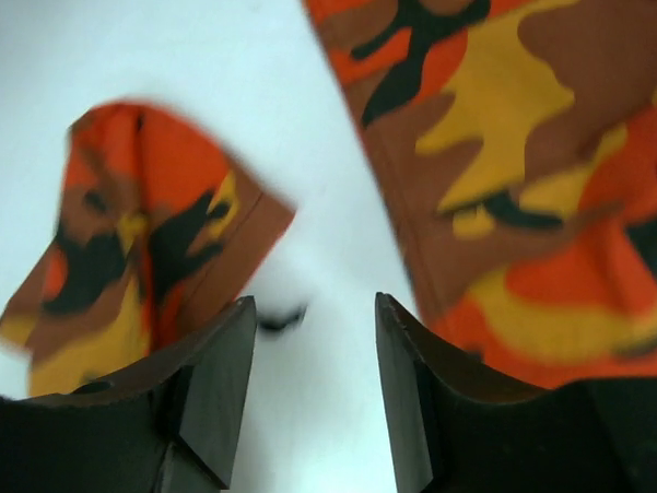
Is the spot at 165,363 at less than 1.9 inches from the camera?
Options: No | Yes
No

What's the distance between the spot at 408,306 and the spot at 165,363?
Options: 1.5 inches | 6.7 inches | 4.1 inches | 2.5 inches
6.7 inches

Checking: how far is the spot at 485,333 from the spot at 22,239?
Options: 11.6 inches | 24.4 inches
11.6 inches

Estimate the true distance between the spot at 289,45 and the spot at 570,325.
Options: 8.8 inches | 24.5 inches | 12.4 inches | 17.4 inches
8.8 inches

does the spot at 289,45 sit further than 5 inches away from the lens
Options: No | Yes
Yes

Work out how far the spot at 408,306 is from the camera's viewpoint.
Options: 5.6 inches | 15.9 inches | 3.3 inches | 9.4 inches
9.4 inches

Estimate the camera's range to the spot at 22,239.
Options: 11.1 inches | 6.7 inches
11.1 inches

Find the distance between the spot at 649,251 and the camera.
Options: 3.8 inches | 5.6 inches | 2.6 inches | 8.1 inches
8.1 inches

